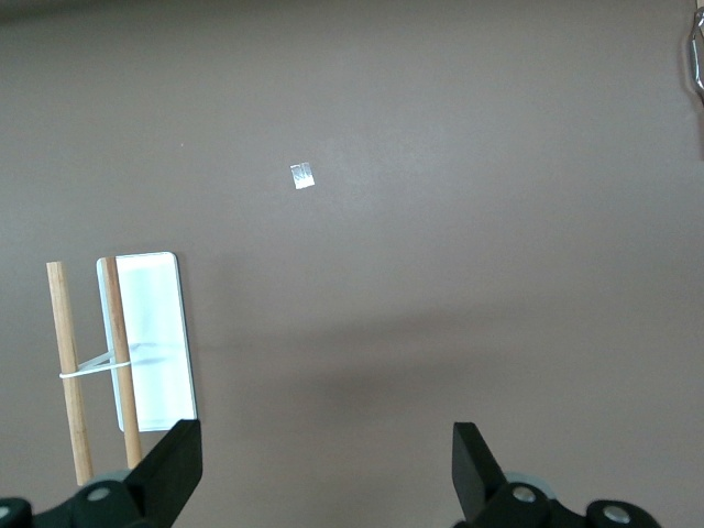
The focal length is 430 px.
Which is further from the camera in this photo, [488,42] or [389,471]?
[389,471]

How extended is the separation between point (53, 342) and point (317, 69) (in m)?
0.511

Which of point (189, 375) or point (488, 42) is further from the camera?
point (189, 375)

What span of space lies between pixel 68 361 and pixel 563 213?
1.951 ft

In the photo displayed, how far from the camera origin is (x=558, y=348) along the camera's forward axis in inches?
21.92

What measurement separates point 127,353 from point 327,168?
32.1 cm

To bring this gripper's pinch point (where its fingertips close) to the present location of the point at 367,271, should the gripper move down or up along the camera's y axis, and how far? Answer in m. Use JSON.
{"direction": "up", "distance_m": 0.059}

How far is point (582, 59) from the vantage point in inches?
20.86

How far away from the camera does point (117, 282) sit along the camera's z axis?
47.4 cm

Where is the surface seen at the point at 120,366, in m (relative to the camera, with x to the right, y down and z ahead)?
(-0.258, 0.107, 0.464)

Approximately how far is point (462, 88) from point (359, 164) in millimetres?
161

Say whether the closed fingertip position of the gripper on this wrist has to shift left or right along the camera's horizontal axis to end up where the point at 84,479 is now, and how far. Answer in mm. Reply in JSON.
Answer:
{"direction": "left", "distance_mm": 271}

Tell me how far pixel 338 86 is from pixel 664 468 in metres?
0.661

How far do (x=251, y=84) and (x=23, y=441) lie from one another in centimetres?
58.3

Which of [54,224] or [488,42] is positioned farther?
[54,224]

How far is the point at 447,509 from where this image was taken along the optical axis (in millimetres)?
578

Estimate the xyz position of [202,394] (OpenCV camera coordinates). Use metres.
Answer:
(-0.208, 0.171, 0.578)

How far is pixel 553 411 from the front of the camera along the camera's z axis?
563 mm

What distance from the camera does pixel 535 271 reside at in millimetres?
551

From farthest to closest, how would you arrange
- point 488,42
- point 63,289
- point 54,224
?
point 54,224 > point 488,42 > point 63,289

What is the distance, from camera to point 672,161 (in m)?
0.536

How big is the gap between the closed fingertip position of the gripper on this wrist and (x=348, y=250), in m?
0.402

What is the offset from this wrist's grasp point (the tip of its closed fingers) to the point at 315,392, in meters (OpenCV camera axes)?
(-0.044, 0.103, 0.408)

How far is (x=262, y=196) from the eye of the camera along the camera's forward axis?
0.555 meters

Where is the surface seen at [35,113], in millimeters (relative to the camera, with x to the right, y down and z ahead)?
(-422, -205, 558)

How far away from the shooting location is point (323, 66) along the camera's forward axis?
54.0 centimetres

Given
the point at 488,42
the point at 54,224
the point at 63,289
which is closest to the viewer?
the point at 63,289
